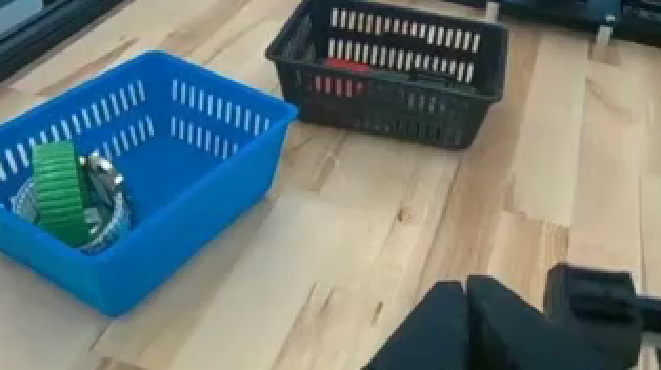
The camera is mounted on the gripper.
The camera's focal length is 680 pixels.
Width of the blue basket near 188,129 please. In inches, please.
About 5.9 inches

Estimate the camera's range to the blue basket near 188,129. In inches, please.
About 17.0 inches

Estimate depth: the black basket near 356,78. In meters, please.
About 0.438 meters

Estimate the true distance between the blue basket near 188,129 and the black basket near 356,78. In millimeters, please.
About 111 millimeters

